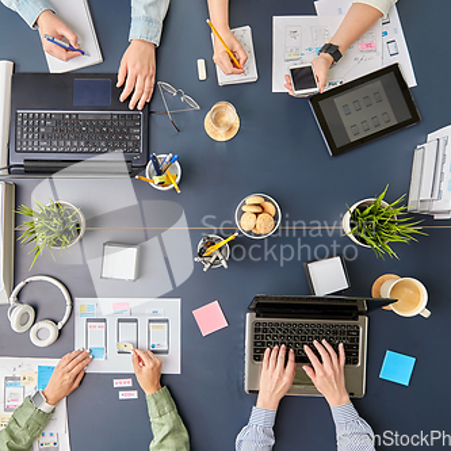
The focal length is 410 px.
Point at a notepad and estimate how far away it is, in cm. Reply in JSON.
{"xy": [247, 67], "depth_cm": 112.4}
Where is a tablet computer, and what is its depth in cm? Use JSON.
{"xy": [364, 110], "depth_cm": 108.3}
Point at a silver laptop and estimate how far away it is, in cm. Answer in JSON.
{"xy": [306, 329], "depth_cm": 110.0}
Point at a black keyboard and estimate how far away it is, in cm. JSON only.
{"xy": [79, 132], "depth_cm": 111.0}
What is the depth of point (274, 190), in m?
1.131
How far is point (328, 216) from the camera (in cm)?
112.6
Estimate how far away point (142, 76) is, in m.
1.107
